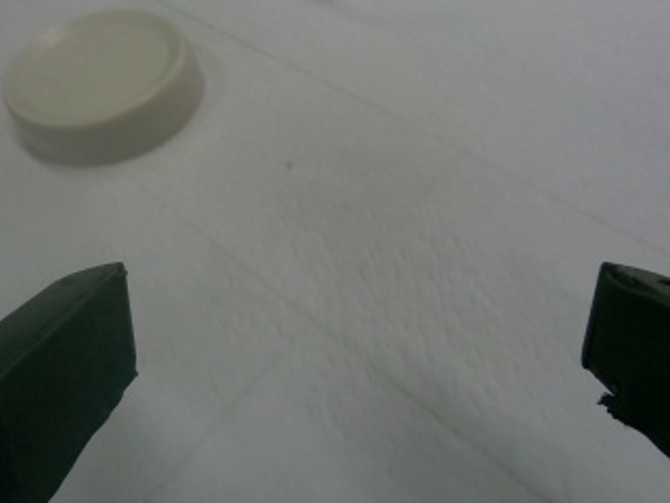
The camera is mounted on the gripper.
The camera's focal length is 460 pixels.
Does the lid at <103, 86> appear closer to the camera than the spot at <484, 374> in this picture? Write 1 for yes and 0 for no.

0

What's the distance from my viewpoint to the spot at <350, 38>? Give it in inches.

9.1 in, roughly.

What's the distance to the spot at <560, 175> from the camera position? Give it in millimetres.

I'd say 181 mm.

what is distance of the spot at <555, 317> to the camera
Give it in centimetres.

Depth: 15.0 cm.

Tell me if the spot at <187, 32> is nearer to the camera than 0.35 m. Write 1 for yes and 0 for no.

1

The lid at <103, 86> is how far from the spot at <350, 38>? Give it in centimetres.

Roughly 12.1 cm in a straight line.

